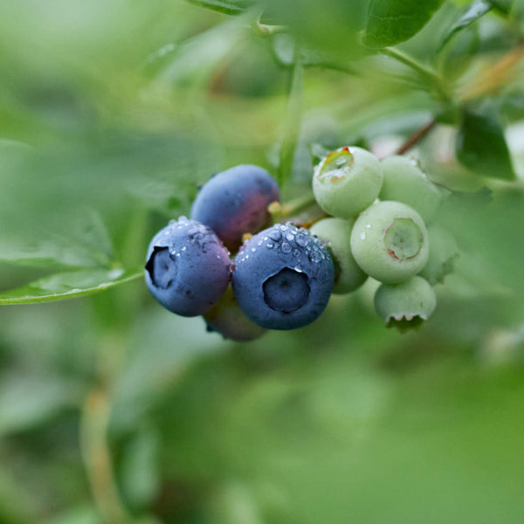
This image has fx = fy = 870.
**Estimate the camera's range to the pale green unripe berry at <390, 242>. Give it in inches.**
5 inches

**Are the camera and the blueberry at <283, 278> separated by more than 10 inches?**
no

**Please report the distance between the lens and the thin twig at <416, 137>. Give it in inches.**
6 inches

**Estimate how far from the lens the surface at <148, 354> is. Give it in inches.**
9 inches

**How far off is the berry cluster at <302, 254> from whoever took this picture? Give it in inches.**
5 inches

